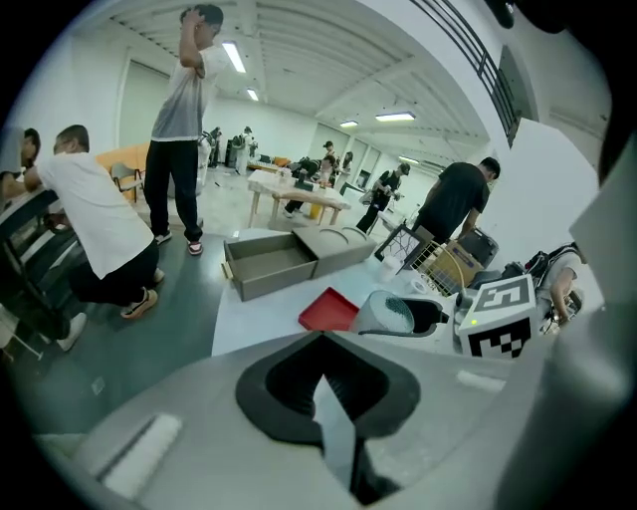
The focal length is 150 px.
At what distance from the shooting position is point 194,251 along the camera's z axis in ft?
3.449

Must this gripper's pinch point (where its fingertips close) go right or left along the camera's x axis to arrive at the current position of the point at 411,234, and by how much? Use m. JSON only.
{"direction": "right", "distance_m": 0.307}

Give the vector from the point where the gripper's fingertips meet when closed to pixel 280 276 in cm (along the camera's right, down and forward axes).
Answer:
(-7.7, -1.9, 14.5)

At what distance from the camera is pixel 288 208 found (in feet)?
8.229

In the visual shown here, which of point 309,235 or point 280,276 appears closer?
point 280,276

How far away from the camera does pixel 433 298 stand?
186 millimetres

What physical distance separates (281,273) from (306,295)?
7.4 cm

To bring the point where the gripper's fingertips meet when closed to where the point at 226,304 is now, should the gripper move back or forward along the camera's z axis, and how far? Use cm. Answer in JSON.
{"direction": "forward", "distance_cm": 10.6}

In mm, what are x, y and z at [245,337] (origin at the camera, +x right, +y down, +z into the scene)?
(-107, 116, 188)

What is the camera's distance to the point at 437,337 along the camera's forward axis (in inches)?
4.67

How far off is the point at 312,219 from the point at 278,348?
2823mm

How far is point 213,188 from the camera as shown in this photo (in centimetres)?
266.9

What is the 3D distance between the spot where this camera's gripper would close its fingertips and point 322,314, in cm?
16.5

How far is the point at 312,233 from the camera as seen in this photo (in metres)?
0.363

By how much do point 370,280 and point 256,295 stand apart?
297 millimetres

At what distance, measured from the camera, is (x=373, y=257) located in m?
0.514

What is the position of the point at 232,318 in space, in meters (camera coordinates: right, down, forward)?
(-0.134, 0.095, 0.202)

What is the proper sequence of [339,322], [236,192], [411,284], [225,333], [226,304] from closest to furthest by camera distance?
[225,333] < [226,304] < [339,322] < [411,284] < [236,192]

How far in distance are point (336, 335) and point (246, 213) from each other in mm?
2635

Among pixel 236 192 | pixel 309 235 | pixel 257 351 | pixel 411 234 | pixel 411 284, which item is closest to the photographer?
pixel 257 351

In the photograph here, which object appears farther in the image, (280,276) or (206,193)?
(206,193)

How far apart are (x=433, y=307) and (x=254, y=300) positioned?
0.279 metres

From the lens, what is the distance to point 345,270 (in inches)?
15.76

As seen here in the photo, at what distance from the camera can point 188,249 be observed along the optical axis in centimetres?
105.9

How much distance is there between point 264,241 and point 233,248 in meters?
0.068

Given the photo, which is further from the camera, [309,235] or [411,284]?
[411,284]

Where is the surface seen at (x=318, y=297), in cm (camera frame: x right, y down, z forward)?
(-0.2, 7.7, 27.8)
